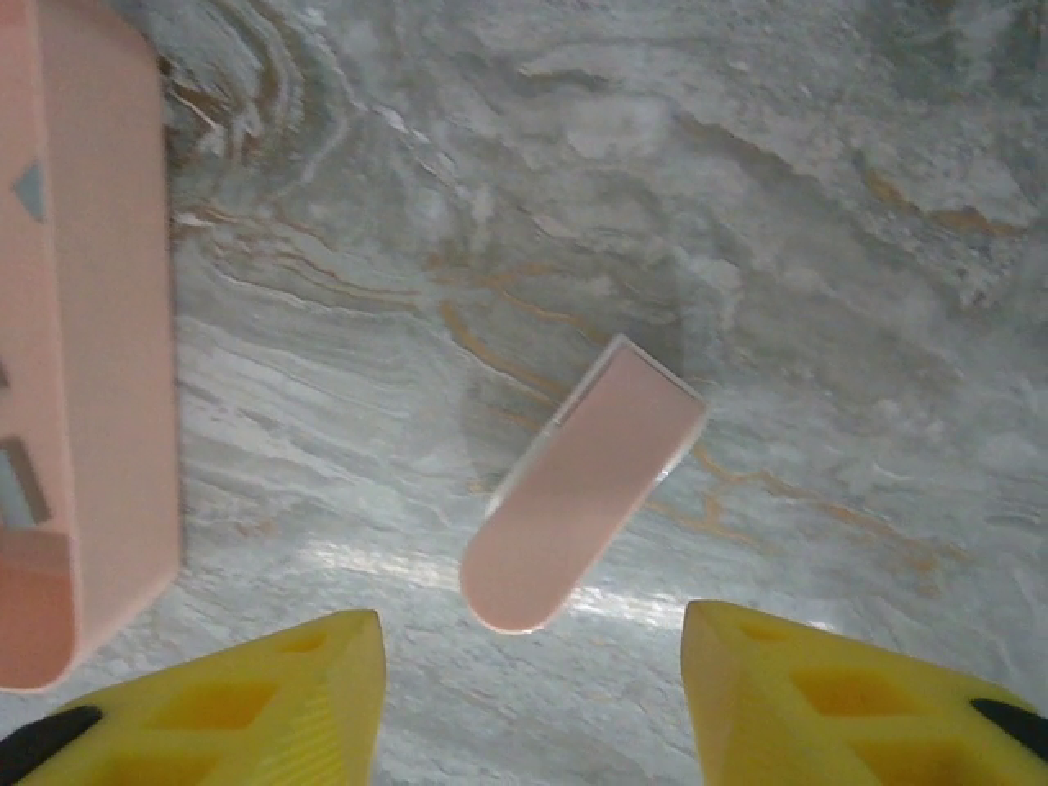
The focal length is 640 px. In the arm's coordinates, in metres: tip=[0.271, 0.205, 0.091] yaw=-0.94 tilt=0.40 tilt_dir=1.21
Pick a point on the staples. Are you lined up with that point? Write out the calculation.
Staples: at (17, 480)
Going straight down, the gripper lands at: (568, 558)
Offset right in the picture ~ -0.178 m
Offset up in the picture ~ 0.000 m
Picture right, in the arm's axes = (cos(yaw), sin(yaw)) = (cos(-0.94), sin(-0.94)) = (0.590, -0.808)
Picture up, in the arm's axes = (-sin(yaw), cos(yaw)) = (0.808, 0.590)
Move = offset right * picture right + offset up * picture up = -0.178 * (0.590, -0.808) + 0.000 * (0.808, 0.590) = (-0.105, 0.144) m
Goal = tip + move = (0.271, 0.205) + (-0.105, 0.144) = (0.166, 0.349) m
Length of the move = sqrt((-0.105)**2 + 0.144**2) = 0.178 m
Lined up (within 0.02 m)? 0.178 >= 0.02, so no
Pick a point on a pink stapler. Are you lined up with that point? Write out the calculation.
Pink stapler: at (582, 483)
Going straight down, the gripper lands at: (568, 558)
Offset right in the picture ~ 0.003 m
Offset up in the picture ~ 0.014 m
Picture right, in the arm's axes = (cos(yaw), sin(yaw)) = (cos(-0.94), sin(-0.94)) = (0.590, -0.808)
Picture up, in the arm's axes = (-sin(yaw), cos(yaw)) = (0.808, 0.590)
Move = offset right * picture right + offset up * picture up = 0.003 * (0.590, -0.808) + 0.014 * (0.808, 0.590) = (0.013, 0.006) m
Goal = tip + move = (0.271, 0.205) + (0.013, 0.006) = (0.284, 0.211) m
Length of the move = sqrt(0.013**2 + 0.006**2) = 0.014 m
Lined up (within 0.02 m)? 0.014 < 0.02, so yes
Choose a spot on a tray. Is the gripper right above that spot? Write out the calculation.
Tray: at (107, 328)
Going straight down, the gripper lands at: (568, 558)
Offset right in the picture ~ -0.115 m
Offset up in the picture ~ 0.047 m
Picture right, in the arm's axes = (cos(yaw), sin(yaw)) = (cos(-0.94), sin(-0.94)) = (0.590, -0.808)
Picture up, in the arm's axes = (-sin(yaw), cos(yaw)) = (0.808, 0.590)
Move = offset right * picture right + offset up * picture up = -0.115 * (0.590, -0.808) + 0.047 * (0.808, 0.590) = (-0.030, 0.121) m
Goal = tip + move = (0.271, 0.205) + (-0.030, 0.121) = (0.241, 0.326) m
Length of the move = sqrt((-0.030)**2 + 0.121**2) = 0.125 m
Lined up (within 0.02 m)? 0.125 >= 0.02, so no
